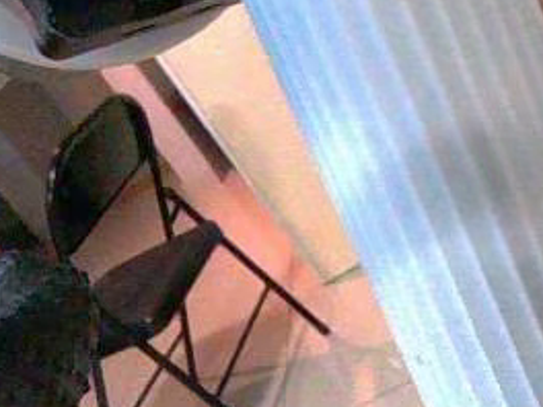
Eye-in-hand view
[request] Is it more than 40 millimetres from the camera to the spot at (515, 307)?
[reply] Yes
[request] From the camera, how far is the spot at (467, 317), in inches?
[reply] About 2.7 inches
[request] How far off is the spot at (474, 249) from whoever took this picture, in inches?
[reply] About 2.7 inches
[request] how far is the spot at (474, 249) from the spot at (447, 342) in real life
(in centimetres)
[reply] About 0.9 centimetres
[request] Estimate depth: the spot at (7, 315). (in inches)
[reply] About 3.3 inches
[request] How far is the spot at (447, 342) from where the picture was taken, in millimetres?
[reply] About 71 millimetres
